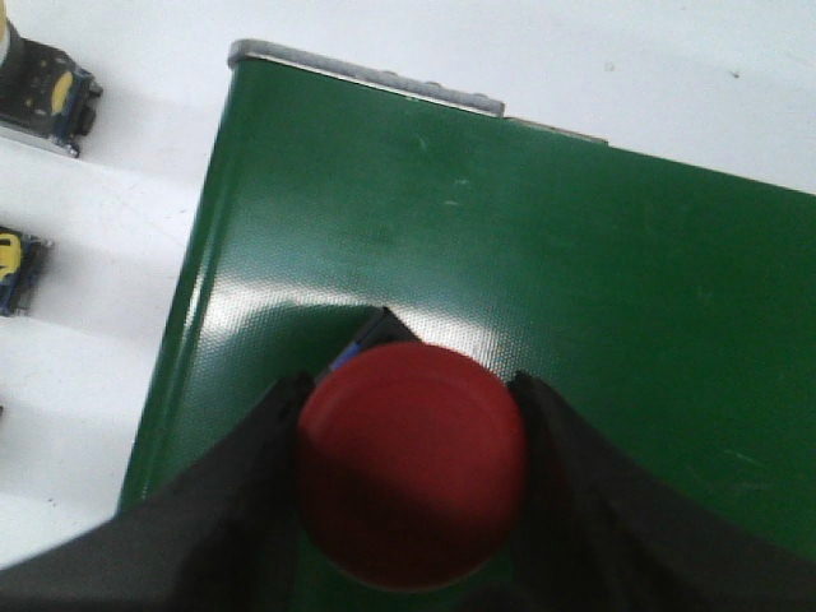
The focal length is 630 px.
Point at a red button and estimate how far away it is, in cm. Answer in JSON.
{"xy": [411, 480], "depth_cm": 9.7}
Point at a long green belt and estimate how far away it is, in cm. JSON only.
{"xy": [536, 295], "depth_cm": 18.0}
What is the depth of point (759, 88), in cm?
27.1
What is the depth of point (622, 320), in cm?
18.2
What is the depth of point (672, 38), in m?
0.27
